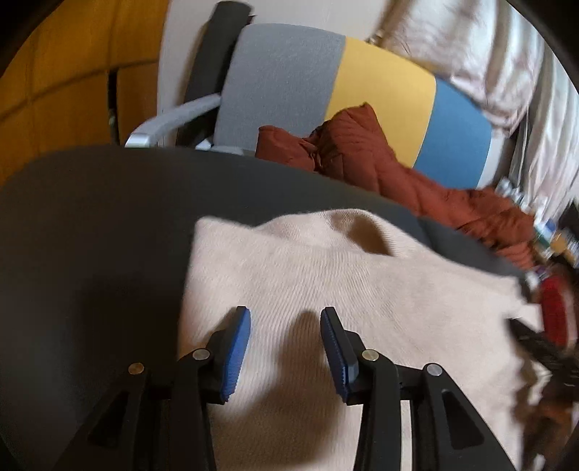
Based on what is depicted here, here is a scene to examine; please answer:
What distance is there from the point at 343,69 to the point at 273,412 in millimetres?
922

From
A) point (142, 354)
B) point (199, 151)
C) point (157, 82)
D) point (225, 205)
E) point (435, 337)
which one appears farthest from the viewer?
point (157, 82)

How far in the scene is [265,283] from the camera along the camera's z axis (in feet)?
0.45

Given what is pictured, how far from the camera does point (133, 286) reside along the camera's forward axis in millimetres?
137

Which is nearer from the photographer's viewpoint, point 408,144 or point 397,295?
point 397,295

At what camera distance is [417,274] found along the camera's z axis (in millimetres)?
173

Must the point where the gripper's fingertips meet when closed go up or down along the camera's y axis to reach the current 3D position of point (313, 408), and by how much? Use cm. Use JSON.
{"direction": "down", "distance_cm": 4.5}

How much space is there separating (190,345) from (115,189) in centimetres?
23.4

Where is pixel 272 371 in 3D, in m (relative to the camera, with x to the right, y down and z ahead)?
(-0.007, 0.062, 0.102)

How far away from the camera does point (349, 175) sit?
1.717ft

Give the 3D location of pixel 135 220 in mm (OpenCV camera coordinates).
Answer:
(-150, -30, 183)

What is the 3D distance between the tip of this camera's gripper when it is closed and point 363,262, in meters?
0.08

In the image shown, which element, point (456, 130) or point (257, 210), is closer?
point (257, 210)

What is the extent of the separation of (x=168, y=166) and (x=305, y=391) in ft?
1.00

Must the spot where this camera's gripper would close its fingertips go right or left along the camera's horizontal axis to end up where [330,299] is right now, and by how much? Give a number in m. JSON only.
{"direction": "right", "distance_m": 0.030}

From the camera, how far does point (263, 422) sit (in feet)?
0.27

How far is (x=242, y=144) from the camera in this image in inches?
30.80

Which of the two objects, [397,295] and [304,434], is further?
[397,295]

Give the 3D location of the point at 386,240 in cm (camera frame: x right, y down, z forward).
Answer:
(9.3, -1.0, 18.9)

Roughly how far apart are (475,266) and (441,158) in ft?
2.09

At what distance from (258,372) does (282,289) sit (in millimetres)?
54

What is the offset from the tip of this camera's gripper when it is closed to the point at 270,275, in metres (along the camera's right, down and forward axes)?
(-0.010, -0.019, 0.011)

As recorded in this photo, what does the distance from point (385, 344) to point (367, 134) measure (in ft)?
1.94

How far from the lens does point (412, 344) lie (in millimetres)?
130

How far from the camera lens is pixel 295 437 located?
7.9 cm

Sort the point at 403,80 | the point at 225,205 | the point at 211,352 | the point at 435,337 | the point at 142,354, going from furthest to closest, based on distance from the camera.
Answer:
the point at 403,80
the point at 225,205
the point at 435,337
the point at 142,354
the point at 211,352

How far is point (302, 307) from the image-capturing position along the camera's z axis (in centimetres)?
13.1
